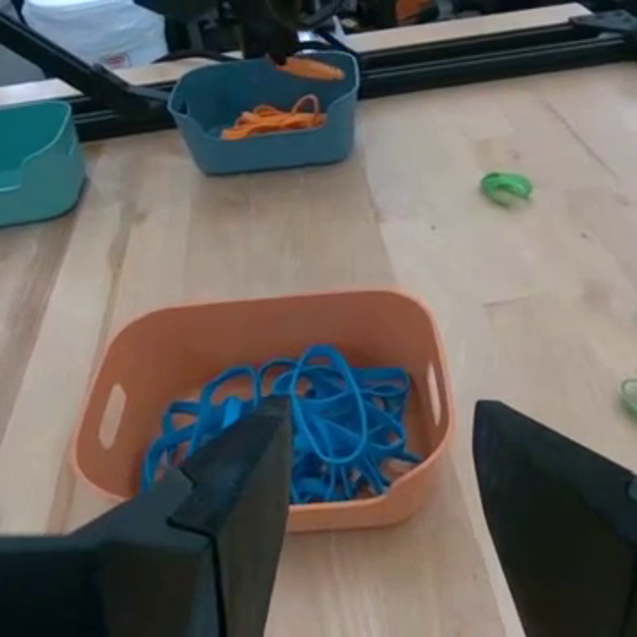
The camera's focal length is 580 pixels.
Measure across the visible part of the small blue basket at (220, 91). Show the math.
Real span ≈ 14.1 cm
Edge pixels: (177, 123), (355, 104)
Span in pixels = sqrt((355 - 177)^2 + (123 - 104)^2) = 179 px
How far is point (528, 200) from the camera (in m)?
0.421
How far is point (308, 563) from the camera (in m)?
0.247
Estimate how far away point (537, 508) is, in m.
0.081
